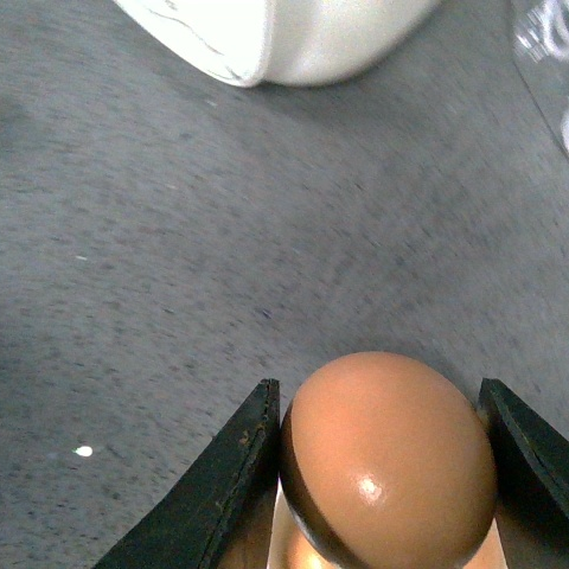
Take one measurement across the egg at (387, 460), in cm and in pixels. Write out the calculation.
Physical size ≈ 3.8 cm
Edge pixels: (281, 460), (493, 460)
Size in the image = 493 − 281 = 212 px
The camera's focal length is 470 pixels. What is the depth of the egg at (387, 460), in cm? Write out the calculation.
Distance = focal length × physical size / size in the image = 470 × 3.8 / 212 = 8.4 cm
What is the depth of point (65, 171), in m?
0.26
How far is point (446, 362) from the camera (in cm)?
25.6
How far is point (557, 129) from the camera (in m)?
0.31
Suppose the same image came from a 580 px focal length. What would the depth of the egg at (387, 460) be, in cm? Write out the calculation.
Distance = focal length × physical size / size in the image = 580 × 3.8 / 212 = 10.4 cm
